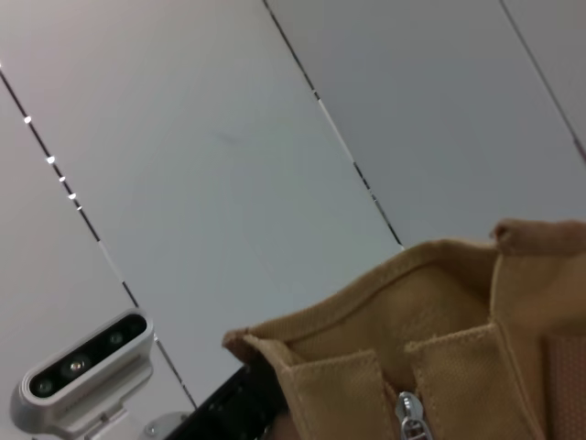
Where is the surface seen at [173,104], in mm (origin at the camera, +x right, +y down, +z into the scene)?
(-186, -174, 825)

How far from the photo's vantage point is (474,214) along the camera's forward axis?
0.753 metres

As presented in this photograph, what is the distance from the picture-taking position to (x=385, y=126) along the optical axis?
81.0cm

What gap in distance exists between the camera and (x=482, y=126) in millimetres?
664

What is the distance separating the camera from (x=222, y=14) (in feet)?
2.847

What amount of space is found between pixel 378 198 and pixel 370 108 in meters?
0.157

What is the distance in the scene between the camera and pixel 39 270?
732mm

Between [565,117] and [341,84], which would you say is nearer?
[565,117]

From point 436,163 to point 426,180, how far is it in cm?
3.9

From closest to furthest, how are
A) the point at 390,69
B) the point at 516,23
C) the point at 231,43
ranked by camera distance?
the point at 516,23, the point at 390,69, the point at 231,43

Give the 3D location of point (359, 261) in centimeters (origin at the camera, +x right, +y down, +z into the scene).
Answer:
(9.7, 6.5, 89.0)

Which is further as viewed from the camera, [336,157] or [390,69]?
[336,157]

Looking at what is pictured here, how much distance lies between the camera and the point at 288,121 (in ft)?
2.893

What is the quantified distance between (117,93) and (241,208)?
0.240 meters

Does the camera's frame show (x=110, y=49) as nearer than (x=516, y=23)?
No

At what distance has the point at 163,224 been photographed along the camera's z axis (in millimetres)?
796

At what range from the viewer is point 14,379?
70.3cm

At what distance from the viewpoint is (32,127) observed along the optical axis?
0.755 metres

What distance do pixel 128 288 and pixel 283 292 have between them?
0.225 metres

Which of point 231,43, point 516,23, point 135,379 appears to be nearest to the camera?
point 135,379

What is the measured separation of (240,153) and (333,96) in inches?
6.82

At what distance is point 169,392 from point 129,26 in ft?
1.732

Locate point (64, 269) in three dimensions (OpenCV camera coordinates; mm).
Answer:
(-312, 65, 743)
